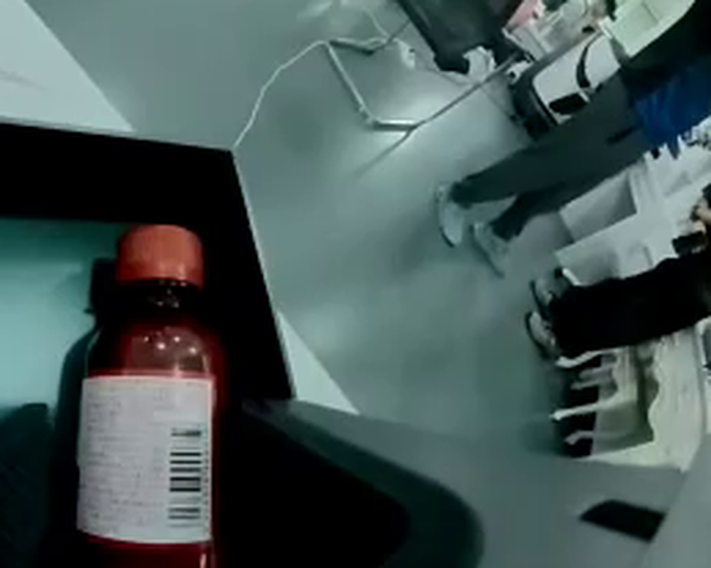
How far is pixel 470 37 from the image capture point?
1.525 metres

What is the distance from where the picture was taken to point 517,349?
81.66 inches

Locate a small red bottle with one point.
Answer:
(149, 434)

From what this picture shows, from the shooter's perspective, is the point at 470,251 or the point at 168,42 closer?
the point at 168,42

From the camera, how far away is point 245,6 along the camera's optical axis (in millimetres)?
1520

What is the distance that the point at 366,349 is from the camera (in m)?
1.339

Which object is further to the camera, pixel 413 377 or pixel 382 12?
pixel 382 12

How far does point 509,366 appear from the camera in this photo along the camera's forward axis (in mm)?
1974

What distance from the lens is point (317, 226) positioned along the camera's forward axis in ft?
4.417

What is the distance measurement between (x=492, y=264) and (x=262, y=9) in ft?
5.056

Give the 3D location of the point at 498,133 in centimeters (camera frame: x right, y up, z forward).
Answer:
(104.1, 98.7, 300.6)

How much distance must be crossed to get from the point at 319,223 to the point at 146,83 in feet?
2.307

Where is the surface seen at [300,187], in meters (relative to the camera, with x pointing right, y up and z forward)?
(-0.164, 0.307, 1.350)

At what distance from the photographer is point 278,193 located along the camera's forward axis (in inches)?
50.09

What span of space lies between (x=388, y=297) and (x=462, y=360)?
43.7cm

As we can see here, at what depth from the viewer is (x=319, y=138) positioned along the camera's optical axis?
151.8 centimetres

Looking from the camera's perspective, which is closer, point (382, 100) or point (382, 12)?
point (382, 100)

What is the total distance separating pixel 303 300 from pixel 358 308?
219mm
